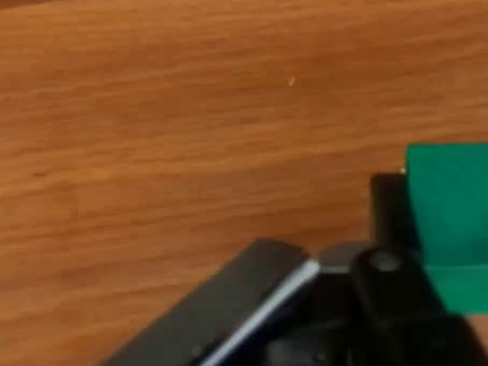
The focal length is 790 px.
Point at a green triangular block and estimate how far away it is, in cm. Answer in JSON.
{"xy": [481, 215], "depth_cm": 15.5}
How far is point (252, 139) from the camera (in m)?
0.245
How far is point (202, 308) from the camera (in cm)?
11.2
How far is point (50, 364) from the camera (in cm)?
26.9
